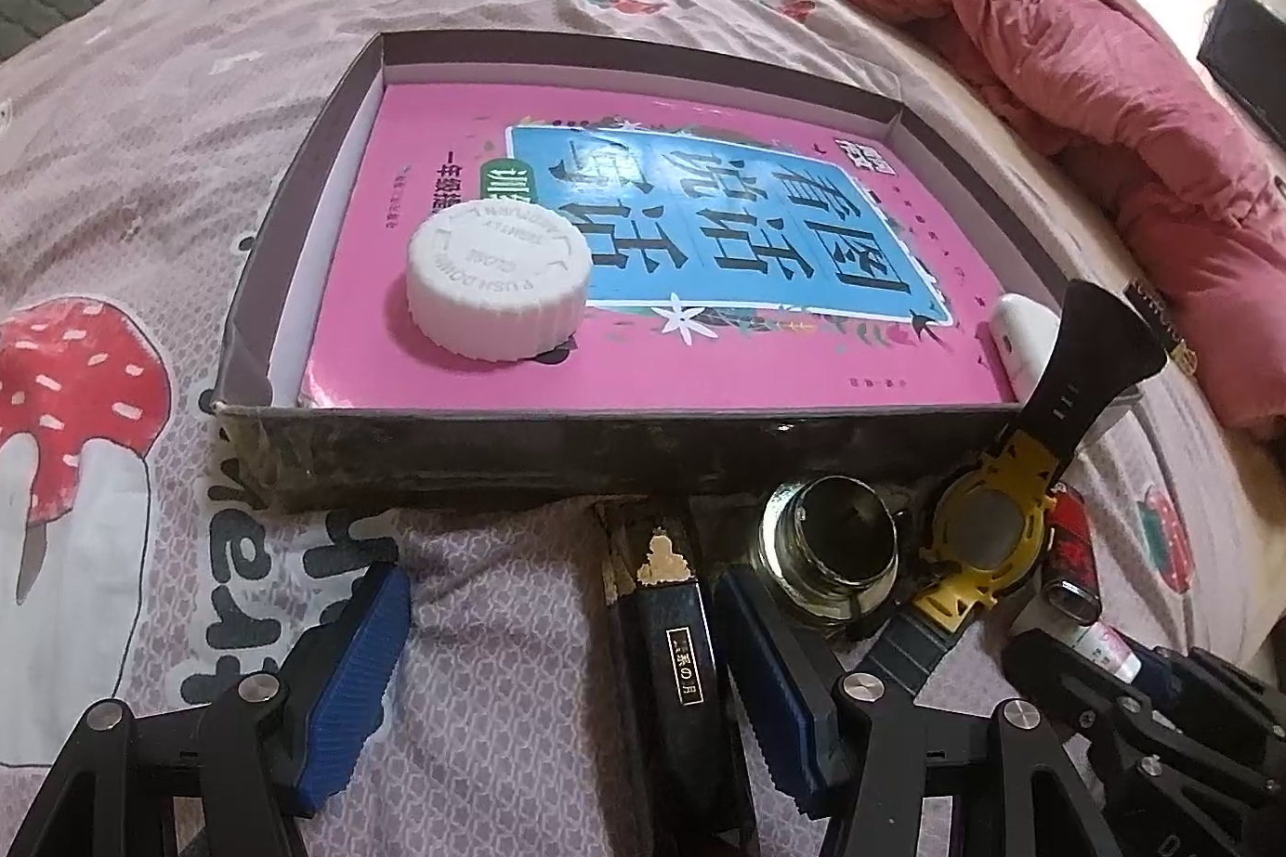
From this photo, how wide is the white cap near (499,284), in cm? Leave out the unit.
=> 4.7
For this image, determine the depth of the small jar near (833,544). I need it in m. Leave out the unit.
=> 0.109
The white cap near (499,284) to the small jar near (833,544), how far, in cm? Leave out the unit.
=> 9.8
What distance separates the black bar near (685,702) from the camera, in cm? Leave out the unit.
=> 9.8
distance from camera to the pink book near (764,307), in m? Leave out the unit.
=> 0.172
